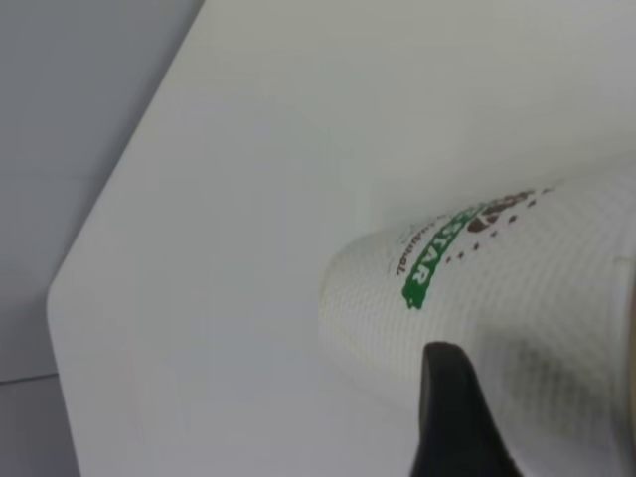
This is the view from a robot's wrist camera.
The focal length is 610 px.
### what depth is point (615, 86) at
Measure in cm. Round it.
about 20cm

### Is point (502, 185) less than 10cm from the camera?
no

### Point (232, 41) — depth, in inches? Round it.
about 15in

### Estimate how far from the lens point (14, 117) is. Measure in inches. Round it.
about 19in

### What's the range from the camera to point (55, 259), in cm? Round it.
about 66cm

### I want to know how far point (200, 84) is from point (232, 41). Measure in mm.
about 42mm

